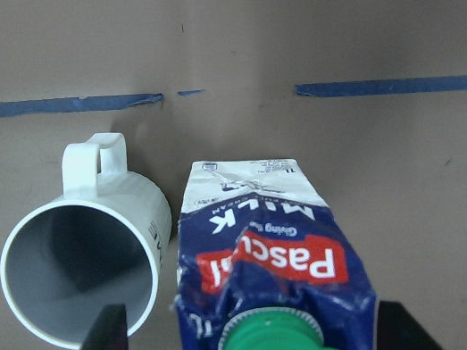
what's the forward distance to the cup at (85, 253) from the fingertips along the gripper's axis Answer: 131 mm
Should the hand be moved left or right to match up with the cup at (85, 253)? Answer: Left
